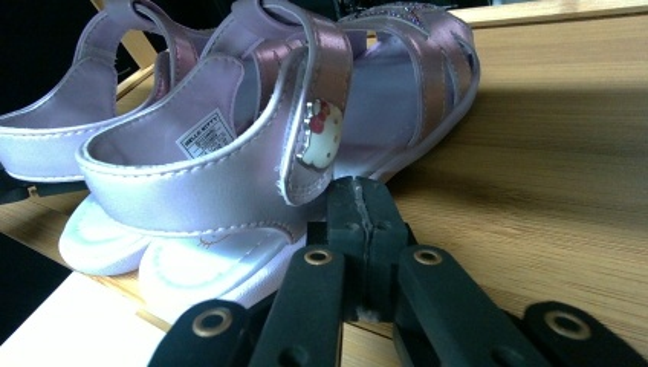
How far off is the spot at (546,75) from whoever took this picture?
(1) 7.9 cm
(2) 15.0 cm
(2) 15.0 cm

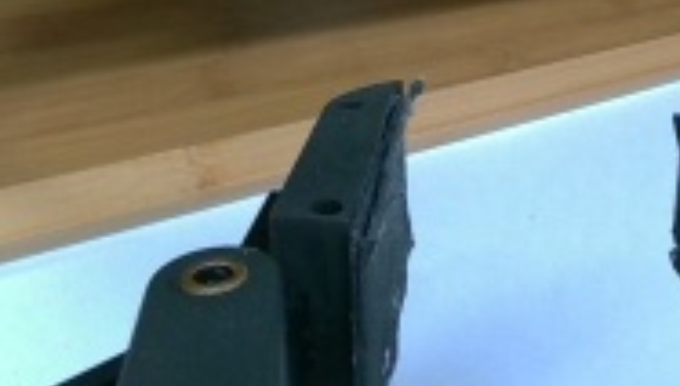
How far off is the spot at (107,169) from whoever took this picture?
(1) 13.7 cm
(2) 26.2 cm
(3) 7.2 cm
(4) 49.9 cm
(2) 26.2 cm

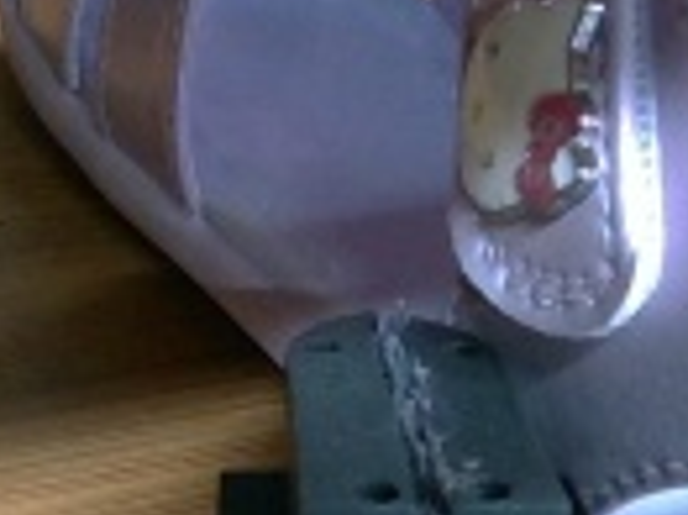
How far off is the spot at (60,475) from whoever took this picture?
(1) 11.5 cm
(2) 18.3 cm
(1) 11.5 cm

